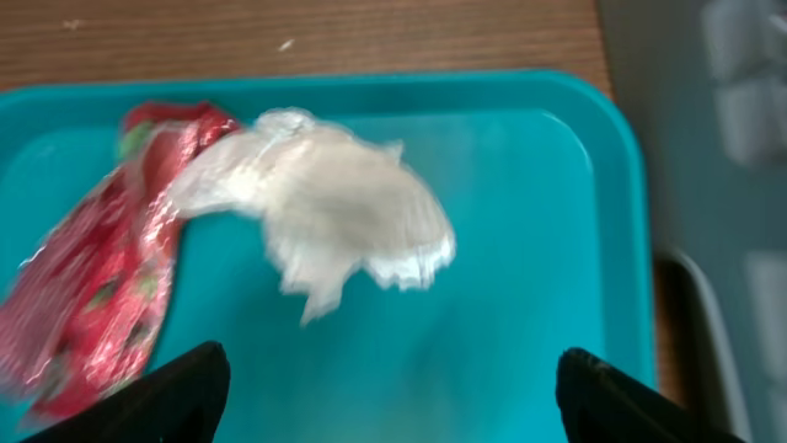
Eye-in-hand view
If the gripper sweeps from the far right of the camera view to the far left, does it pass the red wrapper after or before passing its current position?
After.
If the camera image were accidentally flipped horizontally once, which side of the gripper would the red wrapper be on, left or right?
Right.
